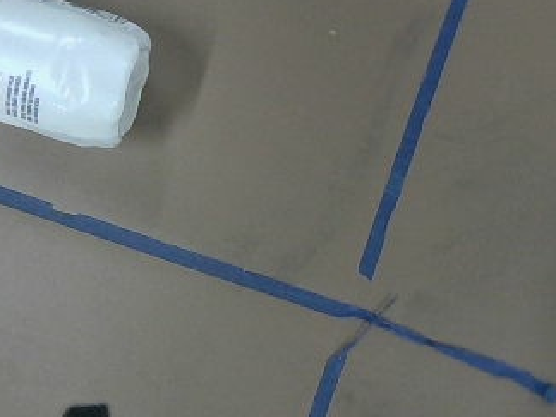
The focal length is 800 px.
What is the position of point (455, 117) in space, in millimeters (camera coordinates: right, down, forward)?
(108, -56, 483)

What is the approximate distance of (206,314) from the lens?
484mm

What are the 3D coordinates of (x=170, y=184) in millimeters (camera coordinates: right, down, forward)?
(-64, -15, 479)

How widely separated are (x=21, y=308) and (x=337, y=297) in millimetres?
187

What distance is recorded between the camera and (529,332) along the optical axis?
19.32 inches

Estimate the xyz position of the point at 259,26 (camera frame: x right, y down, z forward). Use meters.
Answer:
(-0.011, -0.110, 0.476)

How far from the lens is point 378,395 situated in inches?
19.29

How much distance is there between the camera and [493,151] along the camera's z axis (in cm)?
48.4

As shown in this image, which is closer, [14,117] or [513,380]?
[14,117]

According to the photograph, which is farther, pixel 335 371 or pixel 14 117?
pixel 335 371

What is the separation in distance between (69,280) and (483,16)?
0.973 ft

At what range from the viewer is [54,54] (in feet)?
1.32

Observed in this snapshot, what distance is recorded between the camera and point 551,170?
0.49 metres

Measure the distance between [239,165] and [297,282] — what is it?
0.08 meters

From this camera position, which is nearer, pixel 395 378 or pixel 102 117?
pixel 102 117

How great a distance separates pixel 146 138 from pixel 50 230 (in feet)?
0.26

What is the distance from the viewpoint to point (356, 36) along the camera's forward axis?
0.48 metres

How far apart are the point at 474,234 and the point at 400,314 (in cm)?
6.6

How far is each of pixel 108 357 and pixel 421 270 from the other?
0.634 feet

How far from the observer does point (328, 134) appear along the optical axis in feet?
1.58

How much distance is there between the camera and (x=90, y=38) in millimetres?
406
